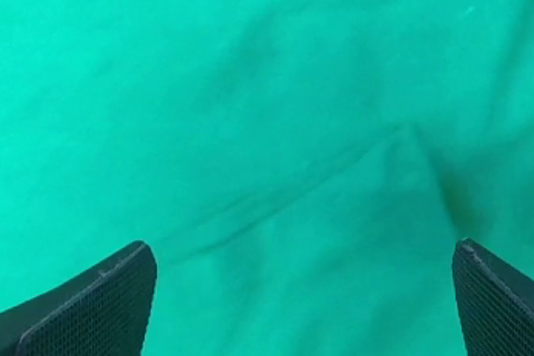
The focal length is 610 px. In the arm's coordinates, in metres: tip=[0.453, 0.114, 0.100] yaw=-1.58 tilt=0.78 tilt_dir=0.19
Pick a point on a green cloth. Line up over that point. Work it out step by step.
Green cloth: at (317, 54)
Spot straight below the gripper: (351, 201)
Error right in the picture: about -0.012 m
Error up in the picture: about 0.055 m
Picture right, in the arm's axes = (cos(yaw), sin(yaw)) = (cos(-1.58), sin(-1.58)) = (-0.009, -1.000)
Picture up, in the arm's axes = (-sin(yaw), cos(yaw)) = (1.000, -0.009)
Move = error right * picture right + error up * picture up = -0.012 * (-0.009, -1.000) + 0.055 * (1.000, -0.009) = (0.055, 0.012) m
Goal = tip + move = (0.453, 0.114) + (0.055, 0.012) = (0.508, 0.126) m
Length of the move = sqrt(0.055^2 + 0.012^2) = 0.056 m
Lined up already (within 0.02 m)? 0.056 >= 0.02, so no
